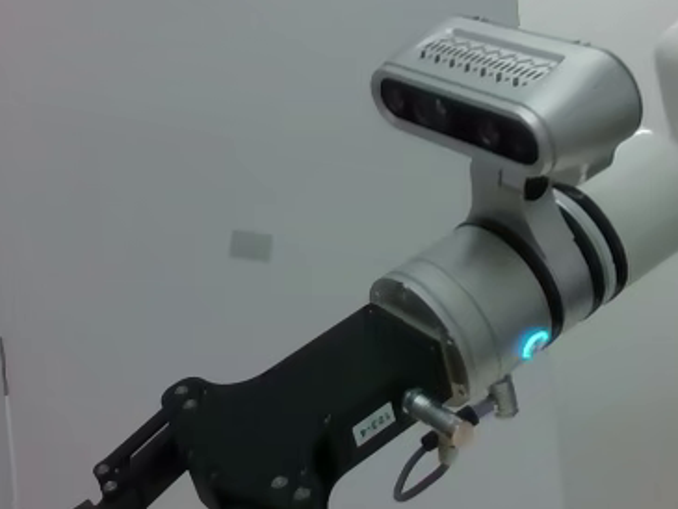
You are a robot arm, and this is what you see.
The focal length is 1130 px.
Depth estimate for pixel (491, 452), please. No need to be exact. Tell me briefly. About 80 cm from the camera.
Depth estimate for pixel (205, 36), please. No need to be exact. Tell me briefly. About 81 cm from the camera.
Depth estimate for pixel (142, 142), please. No need to be exact. Tell me briefly. About 82 cm from the camera.
Depth estimate for pixel (350, 207), please. No need to be exact. Tell me briefly. About 80 cm from the camera.
Depth estimate for pixel (673, 394), please. No need to be exact. Tell me briefly. About 281 cm from the camera.
